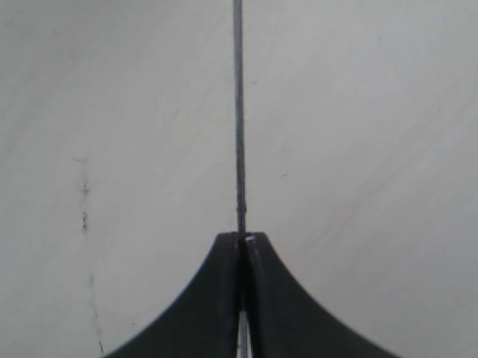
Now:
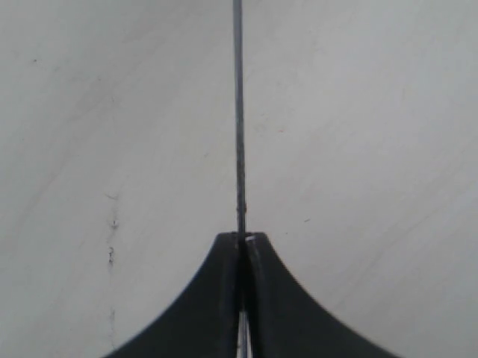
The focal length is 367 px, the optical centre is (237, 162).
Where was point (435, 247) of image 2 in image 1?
[413, 195]
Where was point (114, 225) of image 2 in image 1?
[85, 189]
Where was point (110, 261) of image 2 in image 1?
[84, 226]
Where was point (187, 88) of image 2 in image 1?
[150, 38]
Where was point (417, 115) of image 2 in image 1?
[394, 58]
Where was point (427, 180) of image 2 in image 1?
[405, 126]
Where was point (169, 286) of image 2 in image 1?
[147, 248]
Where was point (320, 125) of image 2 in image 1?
[294, 73]
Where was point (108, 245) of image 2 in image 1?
[80, 210]
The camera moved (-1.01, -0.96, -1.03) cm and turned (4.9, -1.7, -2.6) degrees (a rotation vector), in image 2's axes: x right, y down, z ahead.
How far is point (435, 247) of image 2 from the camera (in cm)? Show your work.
Same point in image 1: (413, 195)
Lens distortion: small
With the camera's turn undone = (413, 195) rotated by (-4.9, 1.7, 2.6) degrees = (426, 236)
Disparity in y = 236 - 247 = -11 px
Pixels from centre = 236 - 162 = 74 px
Depth = (focal length * move down - pixels from centre * move ahead) / disparity = (367 * (-0.96) - 74 * (-1.03)) / (-11) = (-352.32 - (-76.22)) / (-11) = -276.1 / (-11) = 25.1 cm
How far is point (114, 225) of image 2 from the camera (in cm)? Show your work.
Same point in image 1: (85, 189)
Lens distortion: small
With the camera's turn undone = (85, 189) rotated by (-4.9, 1.7, 2.6) degrees = (95, 214)
Disparity in x = 95 - 114 = -19 px
Pixels from centre = 95 - 237 = -142 px
Depth = (focal length * move right - pixels from centre * move ahead) / disparity = (367 * (-1.01) - (-142) * (-1.03)) / (-19) = (-370.67 - 146.26) / (-19) = -516.93 / (-19) = 27.2 cm
